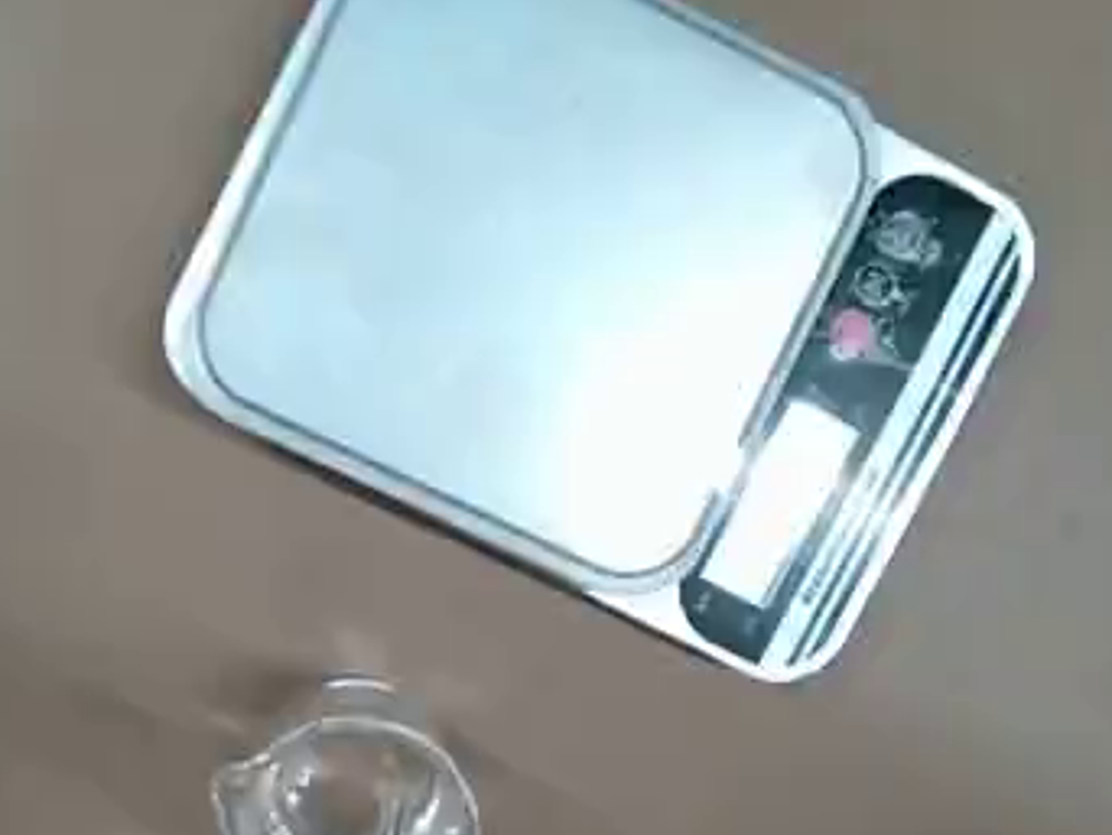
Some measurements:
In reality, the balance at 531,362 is 0.201 meters wide.
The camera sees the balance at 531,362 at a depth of 0.323 meters.
